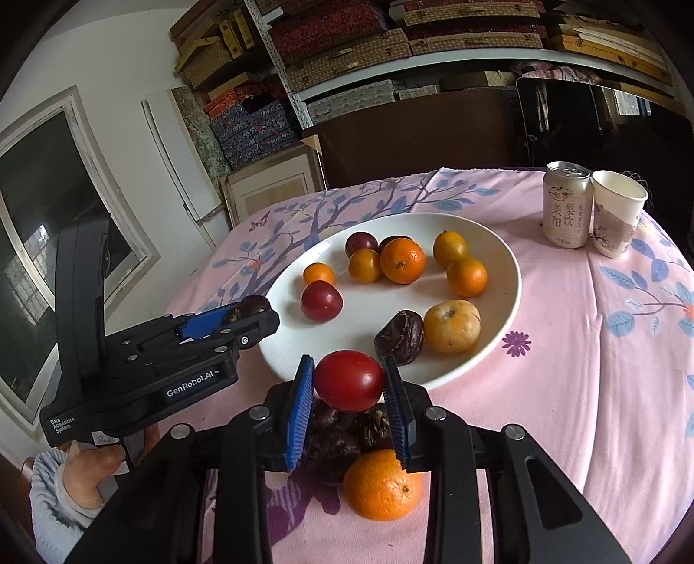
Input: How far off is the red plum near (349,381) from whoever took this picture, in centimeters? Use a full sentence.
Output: The camera sees the red plum near (349,381) at a depth of 10.6 centimeters.
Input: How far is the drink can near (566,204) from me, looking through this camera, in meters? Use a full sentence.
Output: The drink can near (566,204) has a depth from the camera of 0.199 meters.
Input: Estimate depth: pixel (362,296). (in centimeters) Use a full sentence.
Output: In camera coordinates, pixel (362,296) has a depth of 28.0 centimeters.
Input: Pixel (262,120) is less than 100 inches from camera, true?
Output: yes
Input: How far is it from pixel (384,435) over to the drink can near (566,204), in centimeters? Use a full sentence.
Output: distance from pixel (384,435) to the drink can near (566,204) is roughly 28.0 centimeters
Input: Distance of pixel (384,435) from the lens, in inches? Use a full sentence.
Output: The camera sees pixel (384,435) at a depth of 6.0 inches.
